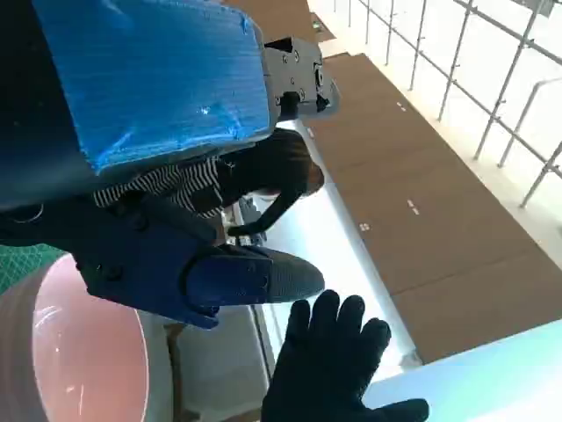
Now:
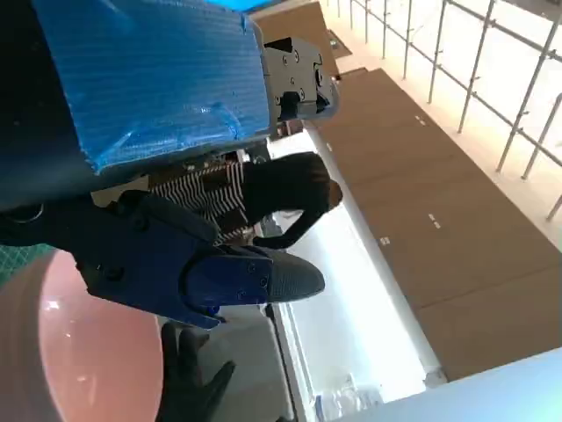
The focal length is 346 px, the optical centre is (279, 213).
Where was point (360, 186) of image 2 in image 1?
[341, 172]
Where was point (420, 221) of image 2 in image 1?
[399, 207]
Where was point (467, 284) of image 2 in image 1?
[443, 269]
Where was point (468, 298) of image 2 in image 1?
[444, 283]
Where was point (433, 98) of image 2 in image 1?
[414, 85]
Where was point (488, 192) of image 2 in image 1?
[466, 180]
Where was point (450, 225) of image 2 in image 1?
[428, 211]
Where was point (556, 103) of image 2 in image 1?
[533, 92]
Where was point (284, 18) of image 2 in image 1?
out of view
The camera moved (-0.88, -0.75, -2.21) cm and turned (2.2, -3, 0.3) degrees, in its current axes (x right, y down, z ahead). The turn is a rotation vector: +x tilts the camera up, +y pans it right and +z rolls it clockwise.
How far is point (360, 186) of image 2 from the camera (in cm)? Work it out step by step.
In image 1: (341, 172)
Lens distortion: small
Without the rotation = (341, 172) rotated by (-2.2, 3, -0.3) degrees = (359, 185)
Disparity in x = 359 - 360 = -1 px, too small to triangulate
Estimated depth ~ 256.9 cm
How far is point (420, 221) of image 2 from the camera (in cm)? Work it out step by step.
In image 1: (399, 207)
Lens distortion: small
Without the rotation = (399, 207) rotated by (-2.2, 3, -0.3) degrees = (420, 220)
Disparity in y = 220 - 221 = -1 px, too small to triangulate
Estimated depth ~ 230.1 cm
